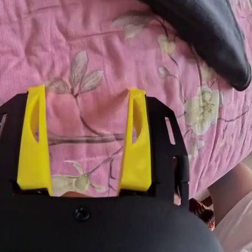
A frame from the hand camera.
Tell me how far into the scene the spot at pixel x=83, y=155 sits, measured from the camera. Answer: 0.177 metres
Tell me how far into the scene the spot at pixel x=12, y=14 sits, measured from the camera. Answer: 0.114 metres
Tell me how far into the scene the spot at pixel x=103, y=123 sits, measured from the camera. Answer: 0.176 metres
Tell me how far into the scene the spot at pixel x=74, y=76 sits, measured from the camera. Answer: 0.157 metres
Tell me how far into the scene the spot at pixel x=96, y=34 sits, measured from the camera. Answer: 0.155 metres
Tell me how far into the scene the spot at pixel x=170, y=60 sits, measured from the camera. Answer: 0.193 metres
